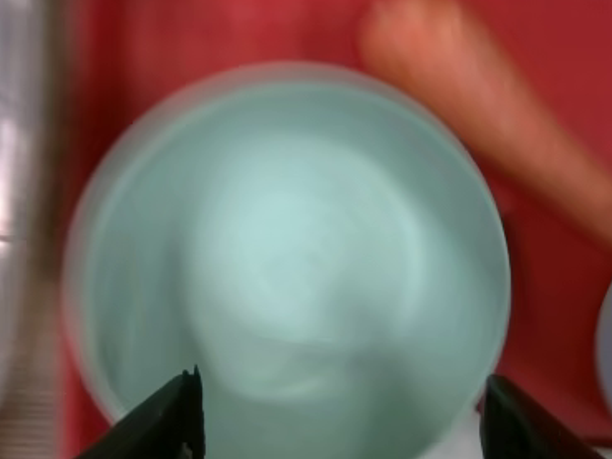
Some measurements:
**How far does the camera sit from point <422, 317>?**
19.2cm or so.

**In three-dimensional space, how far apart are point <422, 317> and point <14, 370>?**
14.2cm or so.

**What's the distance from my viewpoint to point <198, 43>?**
Roughly 19.1cm.

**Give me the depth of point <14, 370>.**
Looks like 19.2cm.

